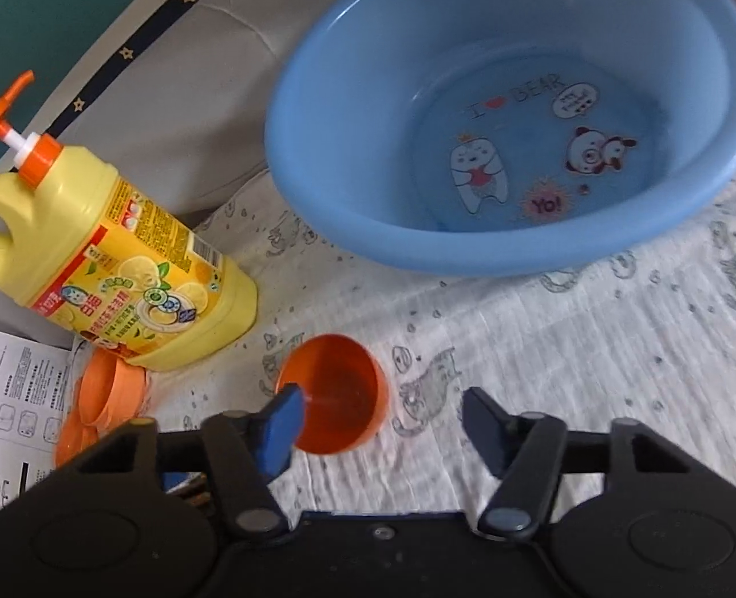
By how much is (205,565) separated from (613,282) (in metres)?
0.213

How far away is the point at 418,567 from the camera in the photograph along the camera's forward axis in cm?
4.8

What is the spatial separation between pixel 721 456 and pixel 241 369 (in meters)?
0.306

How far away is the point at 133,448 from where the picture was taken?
0.079 metres

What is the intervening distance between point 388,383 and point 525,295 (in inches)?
3.57

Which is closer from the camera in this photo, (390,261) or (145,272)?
(390,261)

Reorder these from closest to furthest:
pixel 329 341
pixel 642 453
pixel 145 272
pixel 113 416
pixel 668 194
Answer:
pixel 642 453 < pixel 668 194 < pixel 329 341 < pixel 145 272 < pixel 113 416

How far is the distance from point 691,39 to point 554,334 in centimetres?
18.1

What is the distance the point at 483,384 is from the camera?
0.211 meters

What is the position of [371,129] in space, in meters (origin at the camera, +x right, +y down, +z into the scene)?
(0.002, -0.118, 0.281)

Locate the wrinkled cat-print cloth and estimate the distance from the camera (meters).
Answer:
(652, 349), 0.170 meters

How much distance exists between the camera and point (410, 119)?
0.986 feet

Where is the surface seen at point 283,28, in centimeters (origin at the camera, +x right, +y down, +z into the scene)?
(-7.0, -21.8, 29.0)

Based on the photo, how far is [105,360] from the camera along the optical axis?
15.57 inches

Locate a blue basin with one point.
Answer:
(514,97)

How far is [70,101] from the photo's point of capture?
322 millimetres

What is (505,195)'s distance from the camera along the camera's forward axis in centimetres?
24.7

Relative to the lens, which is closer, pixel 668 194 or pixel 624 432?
pixel 624 432

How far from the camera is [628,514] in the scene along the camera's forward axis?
0.164ft
